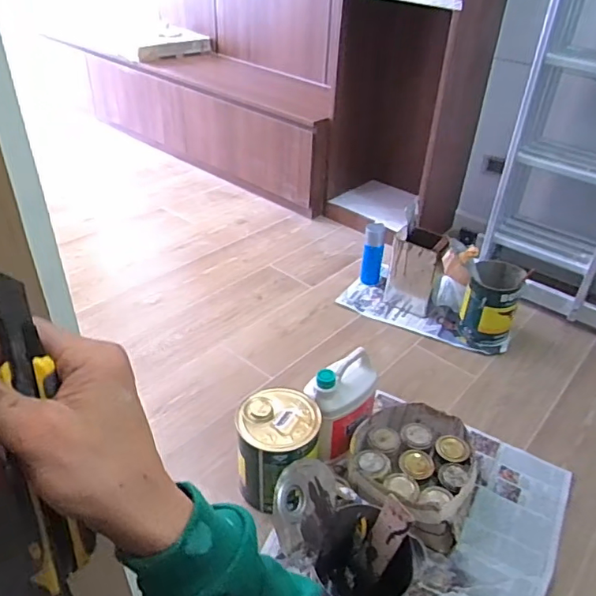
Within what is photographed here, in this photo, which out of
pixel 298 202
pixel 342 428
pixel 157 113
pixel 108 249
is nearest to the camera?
pixel 342 428

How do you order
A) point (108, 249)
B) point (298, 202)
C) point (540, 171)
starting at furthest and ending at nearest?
point (298, 202), point (108, 249), point (540, 171)

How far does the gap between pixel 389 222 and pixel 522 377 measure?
2.705ft

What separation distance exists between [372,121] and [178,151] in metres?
1.06

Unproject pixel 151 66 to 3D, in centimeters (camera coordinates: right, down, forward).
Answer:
(-68.1, -108.5, 253.5)

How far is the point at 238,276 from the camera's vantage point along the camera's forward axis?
1.82 meters

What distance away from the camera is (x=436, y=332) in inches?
62.79

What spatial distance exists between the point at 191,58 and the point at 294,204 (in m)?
1.03

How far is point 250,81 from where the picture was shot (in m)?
2.34

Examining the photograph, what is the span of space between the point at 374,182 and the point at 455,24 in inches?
23.84

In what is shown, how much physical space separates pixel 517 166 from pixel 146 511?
5.287 ft

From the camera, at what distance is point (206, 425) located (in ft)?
4.27

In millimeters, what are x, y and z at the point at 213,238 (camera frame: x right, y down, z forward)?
(-312, -220, 1979)

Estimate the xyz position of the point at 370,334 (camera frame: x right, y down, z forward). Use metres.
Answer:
(0.229, 0.114, 1.626)

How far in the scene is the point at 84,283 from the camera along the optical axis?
66.73 inches

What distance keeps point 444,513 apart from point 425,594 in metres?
0.14

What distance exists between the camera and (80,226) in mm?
2100

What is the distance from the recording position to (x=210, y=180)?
2.45m

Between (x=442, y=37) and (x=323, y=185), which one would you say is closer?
(x=442, y=37)

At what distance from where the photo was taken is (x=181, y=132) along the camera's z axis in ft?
8.30

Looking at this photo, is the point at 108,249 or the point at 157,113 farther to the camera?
the point at 157,113

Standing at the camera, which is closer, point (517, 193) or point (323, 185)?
point (517, 193)

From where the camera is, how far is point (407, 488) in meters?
1.03
